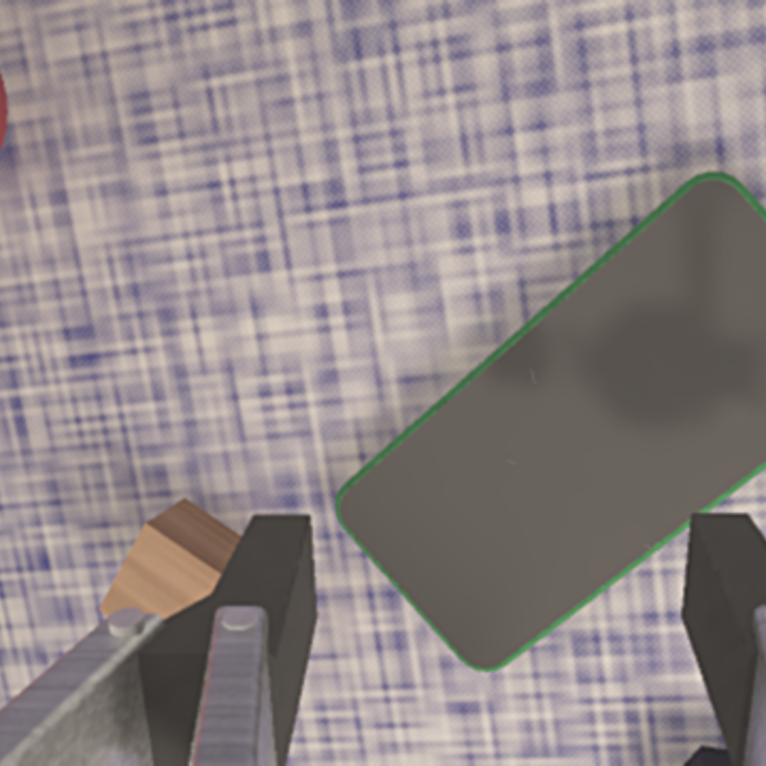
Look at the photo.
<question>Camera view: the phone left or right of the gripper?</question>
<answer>Right</answer>
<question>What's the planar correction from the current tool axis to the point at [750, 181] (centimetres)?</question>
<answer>Right by 6.6 cm and up by 4.3 cm</answer>
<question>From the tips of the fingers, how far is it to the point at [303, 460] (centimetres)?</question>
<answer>About 13.5 cm</answer>
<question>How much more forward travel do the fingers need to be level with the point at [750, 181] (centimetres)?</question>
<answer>About 10.9 cm</answer>
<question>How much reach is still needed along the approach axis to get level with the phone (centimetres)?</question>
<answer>About 9.6 cm</answer>
